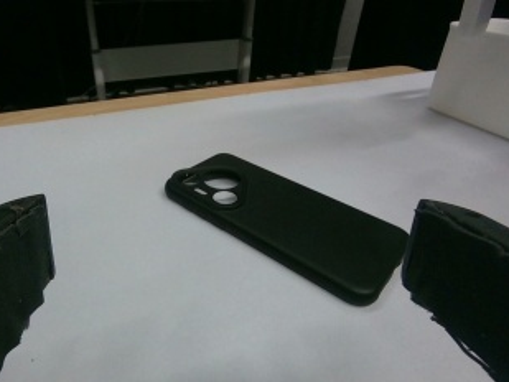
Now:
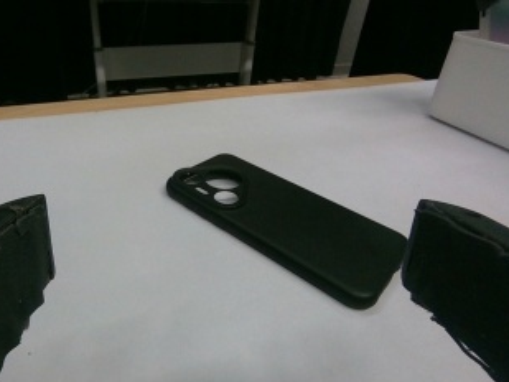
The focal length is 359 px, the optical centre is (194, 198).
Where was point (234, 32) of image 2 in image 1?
[231, 29]
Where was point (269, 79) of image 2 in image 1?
[268, 75]
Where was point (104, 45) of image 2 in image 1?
[102, 46]
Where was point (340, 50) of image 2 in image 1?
[338, 43]
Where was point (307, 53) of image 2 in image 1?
[305, 48]
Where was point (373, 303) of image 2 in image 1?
[374, 300]
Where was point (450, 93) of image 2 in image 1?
[449, 84]
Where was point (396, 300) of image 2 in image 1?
[397, 296]
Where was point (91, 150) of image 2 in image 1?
[90, 154]
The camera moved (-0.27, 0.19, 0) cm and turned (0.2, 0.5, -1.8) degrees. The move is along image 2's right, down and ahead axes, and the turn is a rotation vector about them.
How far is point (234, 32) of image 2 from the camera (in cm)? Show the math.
Same point in image 1: (231, 29)
Lens distortion: small
Corrected for the turn = (231, 29) rotated by (-0.2, -0.5, 1.8) degrees = (233, 32)
Disparity in x = 233 - 234 = -1 px, too small to triangulate
Depth ≈ 188.3 cm
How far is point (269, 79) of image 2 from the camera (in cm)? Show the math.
Same point in image 1: (268, 75)
Lens distortion: small
Corrected for the turn = (268, 75) rotated by (-0.2, -0.5, 1.8) degrees = (268, 79)
Disparity in x = 268 - 269 = -1 px, too small to triangulate
Depth ≈ 247.7 cm
